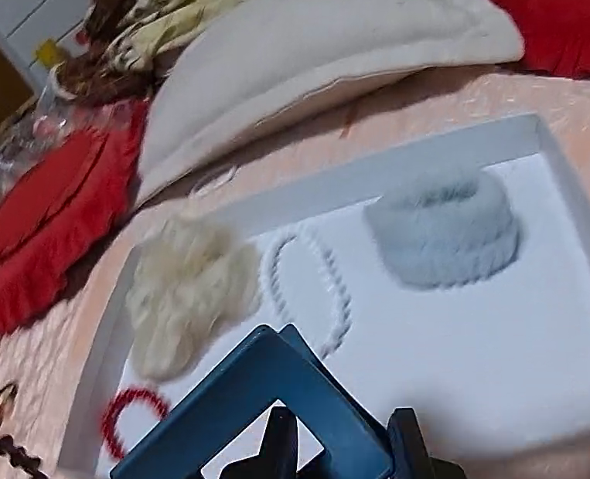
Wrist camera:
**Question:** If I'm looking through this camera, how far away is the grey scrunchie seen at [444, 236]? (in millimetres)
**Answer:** 232 millimetres

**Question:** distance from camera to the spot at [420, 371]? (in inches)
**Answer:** 9 inches

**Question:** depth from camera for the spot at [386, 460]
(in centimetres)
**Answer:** 10 centimetres

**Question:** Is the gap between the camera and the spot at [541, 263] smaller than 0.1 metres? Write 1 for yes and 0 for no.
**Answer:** 0

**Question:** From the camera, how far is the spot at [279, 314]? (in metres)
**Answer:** 0.30 metres

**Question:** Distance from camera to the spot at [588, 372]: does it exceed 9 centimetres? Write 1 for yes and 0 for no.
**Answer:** 1

